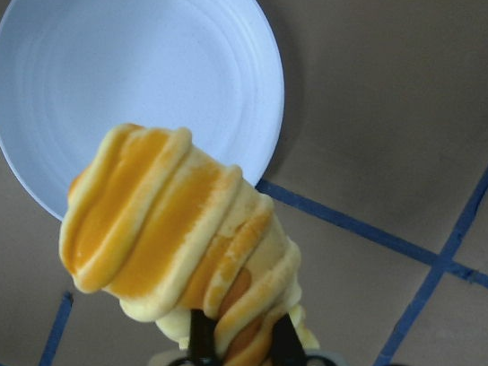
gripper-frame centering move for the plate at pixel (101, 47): 8.7 cm left, 13.6 cm up
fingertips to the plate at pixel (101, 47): 21.9 cm
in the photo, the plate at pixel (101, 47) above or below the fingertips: above
